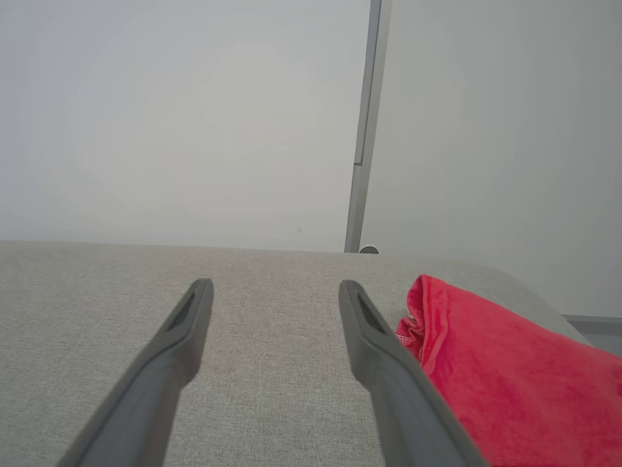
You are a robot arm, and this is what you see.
Input: Between the spot at 199,80 and the garment seen at 525,382, which is further from where the shot was taken? Format: JSON
Output: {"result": "spot at 199,80"}
Input: Of the spot at 45,306 and the spot at 211,360, which lies nearer to the camera? Format: JSON
Output: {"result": "spot at 211,360"}
Input: Depth estimate for the spot at 189,275, please. Give it in cm. Format: JSON
Output: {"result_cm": 36.9}
Input: I'd like to know the distance between the garment seen at 525,382 and the spot at 45,306. Give it in cm. Format: JSON
Output: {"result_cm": 42.5}
Input: Which one is more in the foreground, the spot at 568,363 or the spot at 166,47? Format: JSON
Output: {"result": "spot at 568,363"}
Input: If I'm looking through this camera, how far away is the spot at 425,38 (cm)? Format: JSON
Output: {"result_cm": 55.7}
Input: Estimate the true distance between the spot at 211,360 and the spot at 425,38. Give it in cm. Format: JSON
Output: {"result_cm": 59.5}
